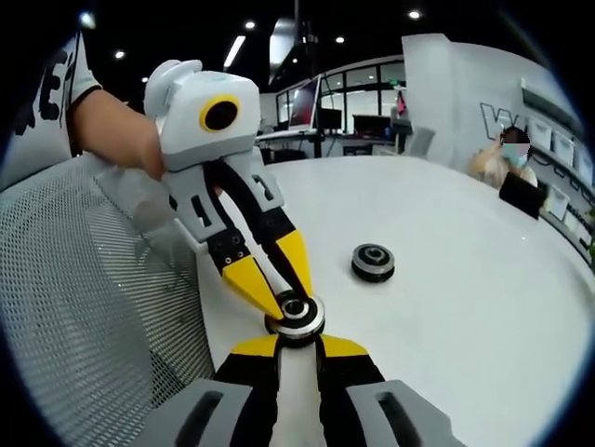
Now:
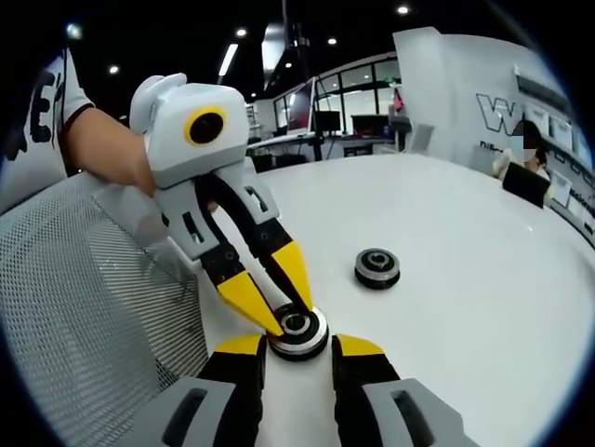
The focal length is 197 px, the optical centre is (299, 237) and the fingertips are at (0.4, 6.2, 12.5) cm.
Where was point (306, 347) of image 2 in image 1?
[304, 331]
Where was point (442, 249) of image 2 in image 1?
[435, 249]
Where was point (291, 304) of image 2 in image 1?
[291, 290]
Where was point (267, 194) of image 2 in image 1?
[273, 183]
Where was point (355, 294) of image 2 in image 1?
[351, 286]
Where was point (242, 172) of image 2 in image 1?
[250, 161]
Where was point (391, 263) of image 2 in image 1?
[387, 258]
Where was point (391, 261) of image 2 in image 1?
[387, 256]
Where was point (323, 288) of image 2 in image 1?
[321, 278]
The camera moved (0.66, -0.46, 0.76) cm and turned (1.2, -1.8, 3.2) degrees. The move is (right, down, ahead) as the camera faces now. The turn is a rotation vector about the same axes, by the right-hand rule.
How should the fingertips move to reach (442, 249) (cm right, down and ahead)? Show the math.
Same point in image 1: (435, 249)
Lens distortion: too large to triangulate
Depth ≈ 20.0 cm
Right of the camera ≈ 17.9 cm
Down from the camera ≈ 1.5 cm
From the fingertips = (right, down, depth) − fingertips = (17.9, 1.5, 20.0) − (0.4, 6.2, 12.5) = (17.5, -4.7, 7.5) cm
Between the fingers? no
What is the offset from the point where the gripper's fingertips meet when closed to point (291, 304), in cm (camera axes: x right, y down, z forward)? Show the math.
Same point in image 1: (291, 290)
Lens distortion: small
With the camera's turn undone = (291, 290) rotated by (-1.2, 1.8, -3.2) degrees = (300, 295)
Shift in x = 300 − 291 = 9 px, too small to triangulate
Depth ≈ 14.0 cm
Right of the camera = (x − centre x) × depth / focal length = (291 − 299) × 14.0 / 197 = -0.6 cm
Down from the camera = (y − centre y) × depth / focal length = (304 − 237) × 14.0 / 197 = 4.8 cm
From the fingertips = (right, down, depth) − fingertips = (-0.6, 4.8, 14.0) − (0.4, 6.2, 12.5) = (-1.0, -1.4, 1.5) cm
Between the fingers? maybe
